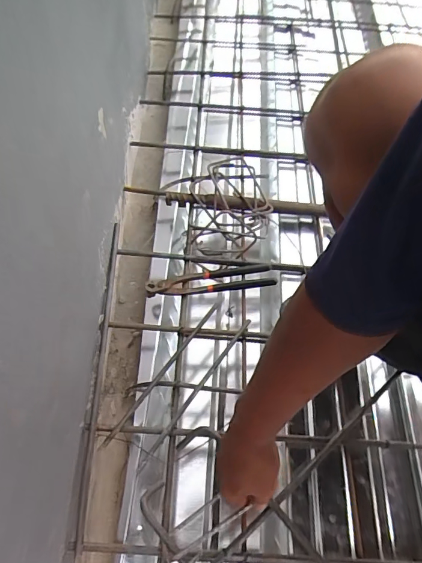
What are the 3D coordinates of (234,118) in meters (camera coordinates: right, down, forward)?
(0.060, -0.412, 1.018)

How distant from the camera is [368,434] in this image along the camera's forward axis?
1.963 ft

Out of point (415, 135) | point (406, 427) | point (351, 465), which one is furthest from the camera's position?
point (406, 427)

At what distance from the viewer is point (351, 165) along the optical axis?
1.334ft

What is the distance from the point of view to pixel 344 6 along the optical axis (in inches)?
48.49

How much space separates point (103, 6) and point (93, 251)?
0.520 m

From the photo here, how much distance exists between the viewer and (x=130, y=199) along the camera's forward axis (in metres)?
0.896

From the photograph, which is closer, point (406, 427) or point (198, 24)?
point (406, 427)

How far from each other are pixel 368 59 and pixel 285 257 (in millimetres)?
573

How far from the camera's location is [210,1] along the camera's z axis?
1192 mm

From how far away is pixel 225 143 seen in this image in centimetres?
113.0

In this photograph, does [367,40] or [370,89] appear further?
[367,40]

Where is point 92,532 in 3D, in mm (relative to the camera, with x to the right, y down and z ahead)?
(-171, 360, 579)

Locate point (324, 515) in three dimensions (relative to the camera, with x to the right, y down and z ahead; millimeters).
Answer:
(154, 318, 549)

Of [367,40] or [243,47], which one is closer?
[243,47]

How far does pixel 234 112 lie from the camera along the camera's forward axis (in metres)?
0.977

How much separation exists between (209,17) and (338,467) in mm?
1189

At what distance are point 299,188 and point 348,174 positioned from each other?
0.549 metres

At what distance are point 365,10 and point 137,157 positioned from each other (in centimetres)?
90.1

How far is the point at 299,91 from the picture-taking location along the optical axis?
39.74 inches

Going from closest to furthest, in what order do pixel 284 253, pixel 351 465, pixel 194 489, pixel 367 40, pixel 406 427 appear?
pixel 351 465
pixel 406 427
pixel 194 489
pixel 284 253
pixel 367 40

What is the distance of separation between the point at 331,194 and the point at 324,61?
88.8 centimetres

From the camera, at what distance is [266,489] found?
432mm
